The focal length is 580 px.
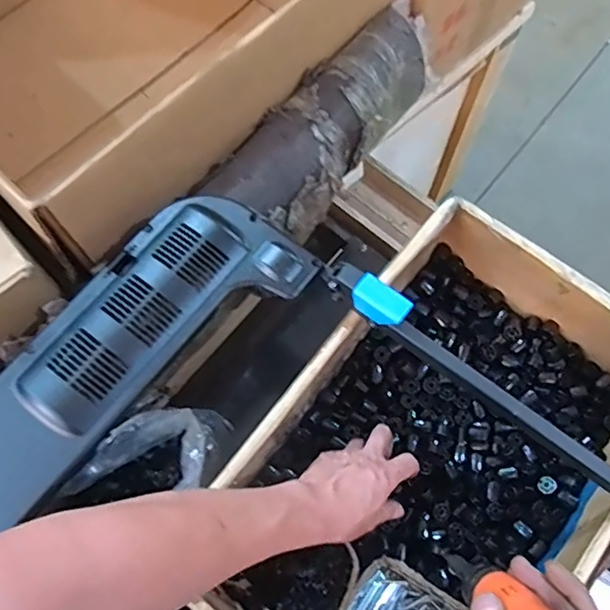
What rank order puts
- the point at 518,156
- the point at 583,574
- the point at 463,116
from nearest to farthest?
the point at 583,574, the point at 463,116, the point at 518,156

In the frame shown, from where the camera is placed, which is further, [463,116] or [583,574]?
[463,116]

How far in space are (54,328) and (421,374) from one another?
0.413 meters

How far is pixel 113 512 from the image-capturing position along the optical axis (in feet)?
1.274

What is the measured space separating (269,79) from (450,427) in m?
0.468

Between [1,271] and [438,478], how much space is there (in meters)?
0.523

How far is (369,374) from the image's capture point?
71.6 cm

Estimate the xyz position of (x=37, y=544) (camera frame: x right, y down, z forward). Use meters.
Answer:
(-0.159, 0.144, 0.344)

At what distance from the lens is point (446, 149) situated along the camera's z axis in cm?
127.2

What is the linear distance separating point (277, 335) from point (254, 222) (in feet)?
1.014

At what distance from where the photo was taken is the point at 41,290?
1.960 ft

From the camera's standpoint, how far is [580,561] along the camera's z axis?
0.531 m

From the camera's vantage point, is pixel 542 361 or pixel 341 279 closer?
pixel 341 279

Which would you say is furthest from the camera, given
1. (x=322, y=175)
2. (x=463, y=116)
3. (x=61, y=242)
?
(x=463, y=116)

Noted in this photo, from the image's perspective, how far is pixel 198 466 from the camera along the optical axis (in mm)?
584

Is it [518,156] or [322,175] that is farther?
[518,156]

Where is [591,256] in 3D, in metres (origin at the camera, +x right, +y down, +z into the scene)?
(0.848, -0.140, 1.667)

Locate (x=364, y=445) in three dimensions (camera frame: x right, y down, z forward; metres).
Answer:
(0.066, 0.156, 0.623)

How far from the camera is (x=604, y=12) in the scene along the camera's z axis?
6.082 feet

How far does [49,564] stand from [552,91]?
1.855 meters

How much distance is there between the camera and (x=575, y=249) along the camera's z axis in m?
1.674

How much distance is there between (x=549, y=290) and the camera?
665 mm

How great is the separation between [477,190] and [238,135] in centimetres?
109.0
